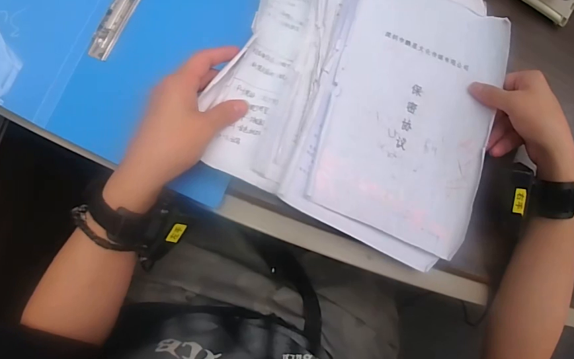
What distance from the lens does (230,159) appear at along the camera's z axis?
0.39m

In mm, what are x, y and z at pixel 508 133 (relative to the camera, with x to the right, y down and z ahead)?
(262, -45, 424)

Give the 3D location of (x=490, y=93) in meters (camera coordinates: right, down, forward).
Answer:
(0.226, -0.085, 0.399)

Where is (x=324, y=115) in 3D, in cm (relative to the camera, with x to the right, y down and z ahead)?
(4.0, -6.4, 41.5)

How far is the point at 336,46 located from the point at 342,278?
0.31 meters

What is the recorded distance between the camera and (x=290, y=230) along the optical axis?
425 mm

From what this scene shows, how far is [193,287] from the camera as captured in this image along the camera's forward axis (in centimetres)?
50.7

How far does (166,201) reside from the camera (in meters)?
0.37

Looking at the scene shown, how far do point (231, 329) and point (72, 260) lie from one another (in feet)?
0.63

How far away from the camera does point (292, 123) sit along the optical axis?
41.6 cm

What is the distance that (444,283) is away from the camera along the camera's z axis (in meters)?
0.42

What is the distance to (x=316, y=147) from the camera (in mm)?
408

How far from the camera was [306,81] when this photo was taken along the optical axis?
42.9 centimetres

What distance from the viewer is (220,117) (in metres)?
0.38
